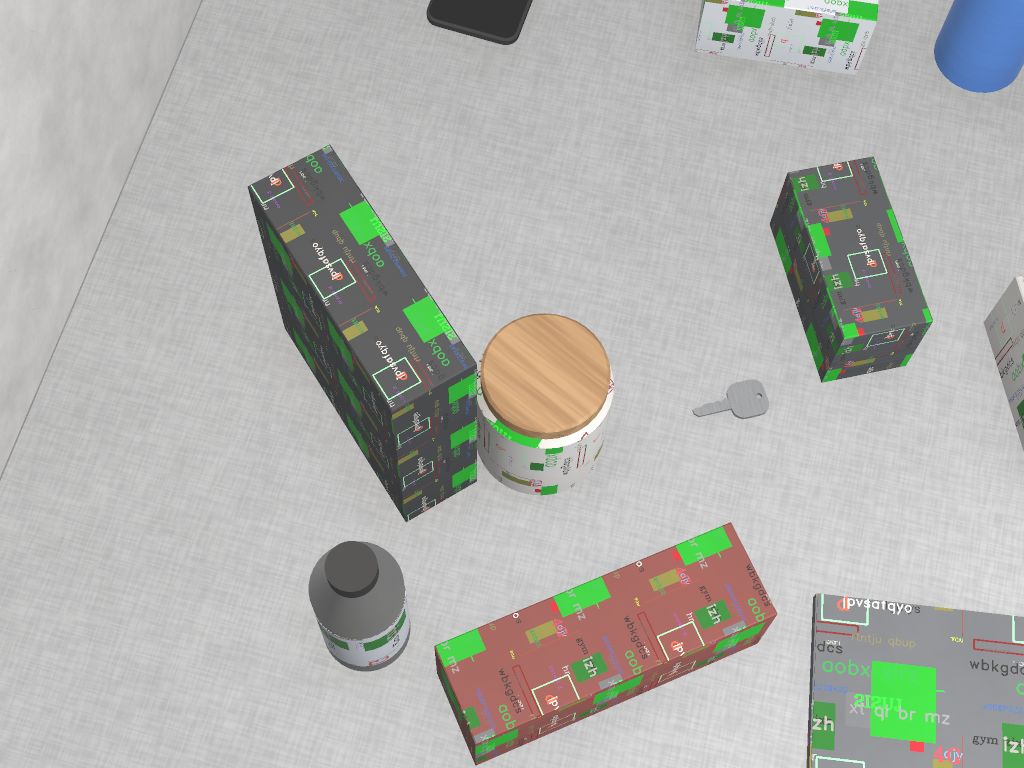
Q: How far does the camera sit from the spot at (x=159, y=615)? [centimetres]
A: 102.5 cm.
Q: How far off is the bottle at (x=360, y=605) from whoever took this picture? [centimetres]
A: 91.0 cm.
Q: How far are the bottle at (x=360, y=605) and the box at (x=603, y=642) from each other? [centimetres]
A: 14.9 cm.
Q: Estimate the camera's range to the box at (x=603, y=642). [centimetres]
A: 94.7 cm.
